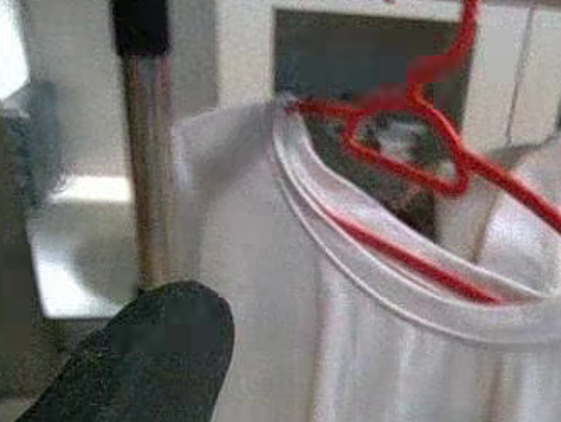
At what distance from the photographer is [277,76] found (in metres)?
0.808

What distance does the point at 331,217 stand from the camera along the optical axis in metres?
0.348

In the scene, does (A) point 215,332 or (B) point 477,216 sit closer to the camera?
(A) point 215,332

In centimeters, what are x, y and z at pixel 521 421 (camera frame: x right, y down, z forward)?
(11.2, 9.8, 29.8)

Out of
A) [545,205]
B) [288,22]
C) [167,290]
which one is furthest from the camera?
[288,22]

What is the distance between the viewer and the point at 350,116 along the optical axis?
0.324 m

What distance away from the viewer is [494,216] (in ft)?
1.177

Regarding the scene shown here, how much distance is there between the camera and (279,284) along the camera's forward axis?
0.382 metres

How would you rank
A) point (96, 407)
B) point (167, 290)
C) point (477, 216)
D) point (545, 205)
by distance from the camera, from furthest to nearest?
point (477, 216), point (545, 205), point (167, 290), point (96, 407)

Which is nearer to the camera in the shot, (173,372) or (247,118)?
(173,372)

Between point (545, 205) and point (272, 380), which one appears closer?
point (545, 205)

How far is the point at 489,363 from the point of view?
0.302m

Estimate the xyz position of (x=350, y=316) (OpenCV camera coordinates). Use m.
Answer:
(0.037, 0.056, 0.351)

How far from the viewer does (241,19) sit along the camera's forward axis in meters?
0.759

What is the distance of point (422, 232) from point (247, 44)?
448mm

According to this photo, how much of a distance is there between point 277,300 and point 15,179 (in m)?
0.841

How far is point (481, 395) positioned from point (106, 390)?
27.2 cm

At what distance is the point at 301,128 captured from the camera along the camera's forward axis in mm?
352

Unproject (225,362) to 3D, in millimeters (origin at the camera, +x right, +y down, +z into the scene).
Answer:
(-8, 23, 102)

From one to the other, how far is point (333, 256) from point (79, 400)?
284 millimetres

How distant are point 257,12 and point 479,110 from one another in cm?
28.4

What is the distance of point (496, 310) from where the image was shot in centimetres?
29.3

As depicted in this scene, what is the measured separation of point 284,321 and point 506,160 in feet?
0.508
